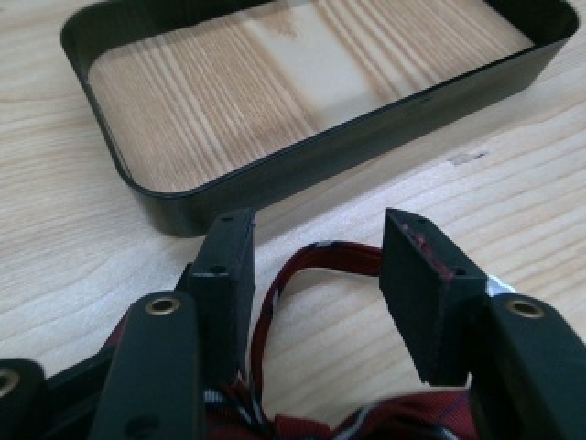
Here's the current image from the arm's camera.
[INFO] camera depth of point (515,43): 7.7 in.
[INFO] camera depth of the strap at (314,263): 5.4 in.
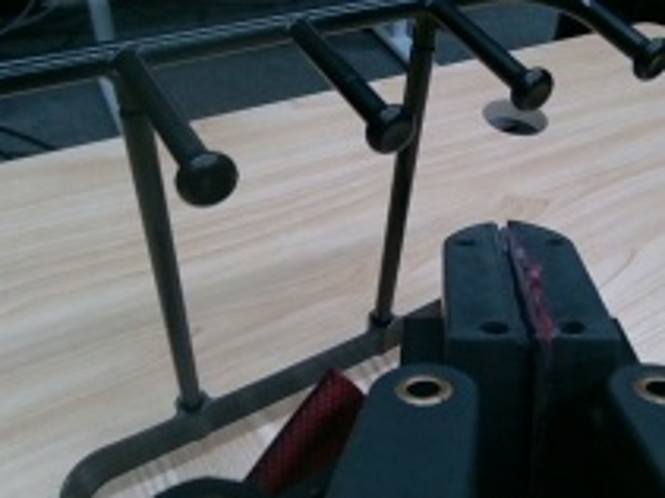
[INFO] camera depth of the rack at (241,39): 7.0 in.
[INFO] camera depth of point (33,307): 14.2 in.
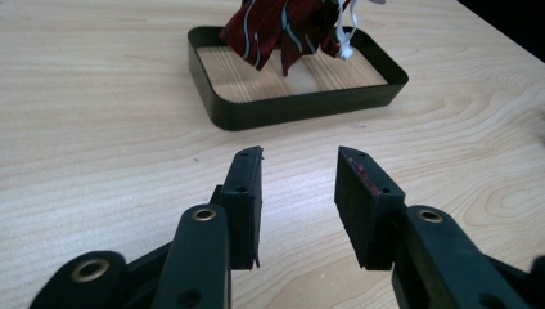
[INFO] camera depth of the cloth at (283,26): 8.7 in.
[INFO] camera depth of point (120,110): 8.0 in.
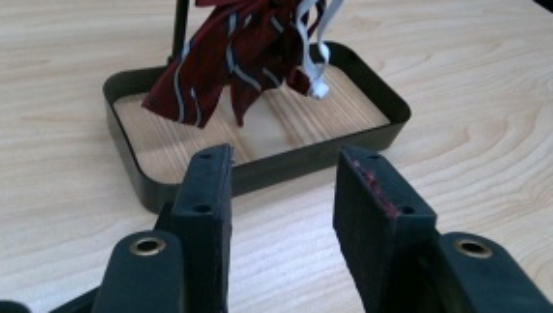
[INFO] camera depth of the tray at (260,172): 9.8 in.
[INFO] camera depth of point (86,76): 11.7 in.
